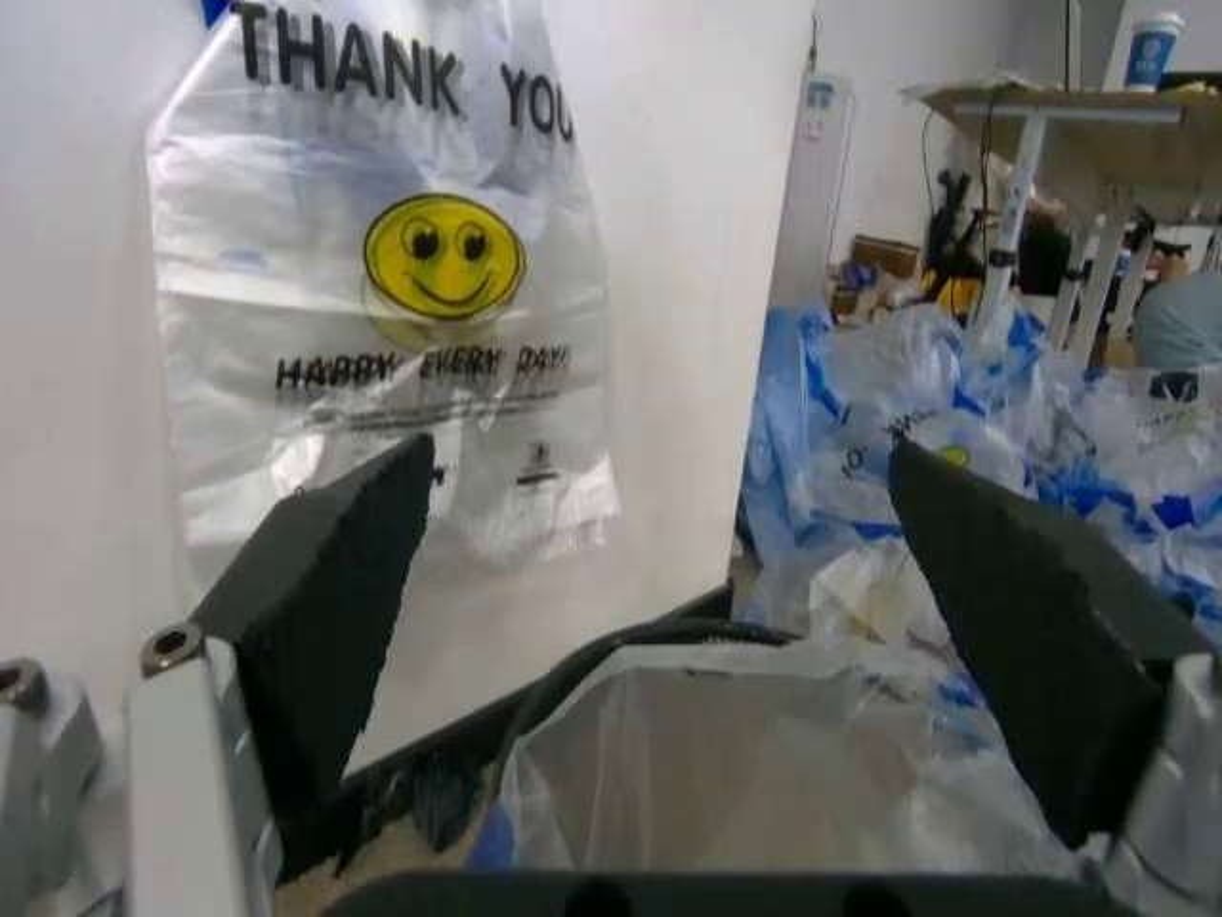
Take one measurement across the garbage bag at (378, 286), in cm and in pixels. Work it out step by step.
Real size ≈ 30.6 cm
Opposite edges: (158, 300), (602, 273)
Size in the image = √((602 − 158)² + (300 − 273)²) = 445 px
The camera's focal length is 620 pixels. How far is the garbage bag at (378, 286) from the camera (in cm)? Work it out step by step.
Depth = focal length × real size ÷ size in the image = 620 × 30.6 ÷ 445 = 42.6 cm
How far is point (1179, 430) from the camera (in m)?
0.894
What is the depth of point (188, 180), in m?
0.335
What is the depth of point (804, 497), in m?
0.946
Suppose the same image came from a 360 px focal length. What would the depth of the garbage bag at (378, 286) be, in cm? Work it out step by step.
Depth = focal length × real size ÷ size in the image = 360 × 30.6 ÷ 445 = 24.8 cm
